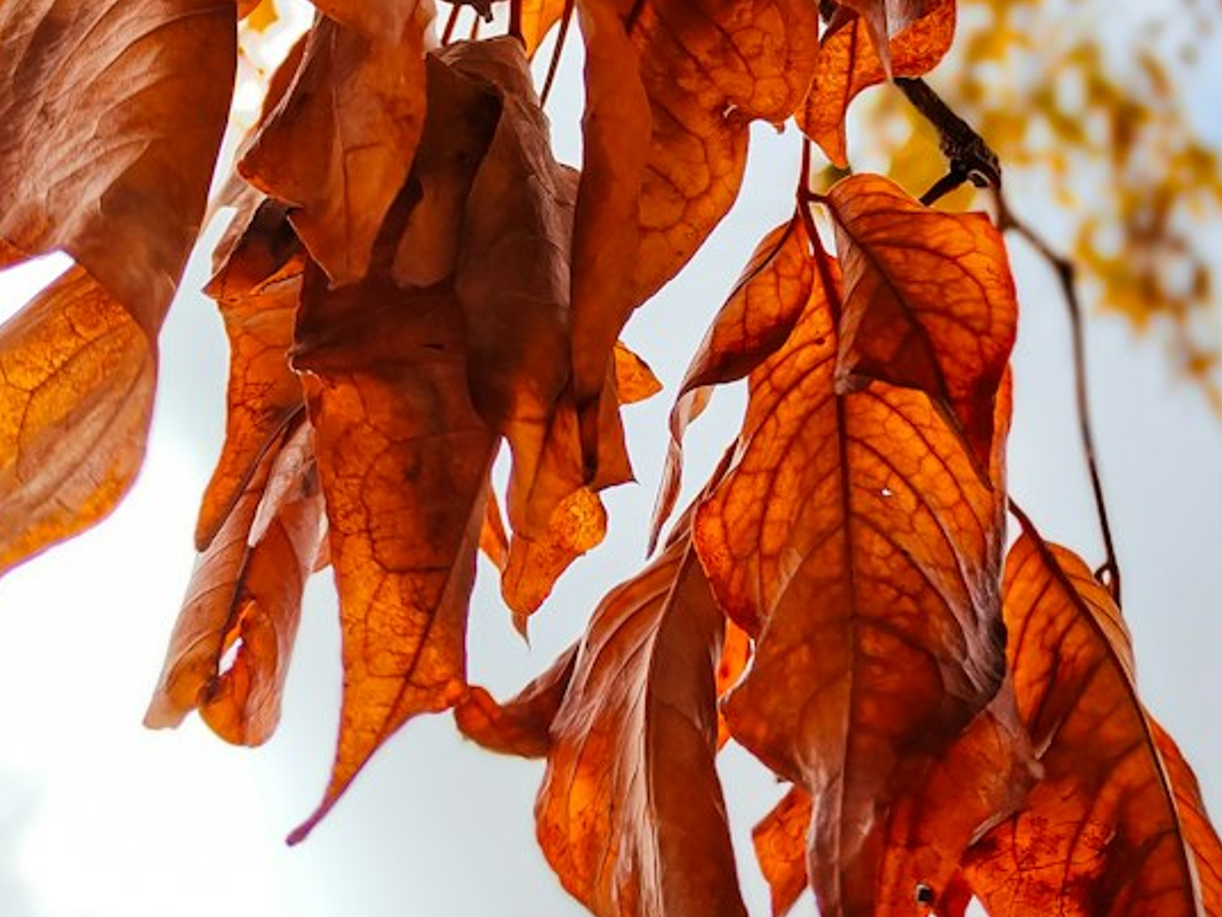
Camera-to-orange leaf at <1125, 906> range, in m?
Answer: Looks like 0.330 meters.
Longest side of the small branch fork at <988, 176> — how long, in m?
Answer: It measures roughly 0.063 meters.
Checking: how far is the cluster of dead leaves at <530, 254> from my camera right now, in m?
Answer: Around 0.306 meters.
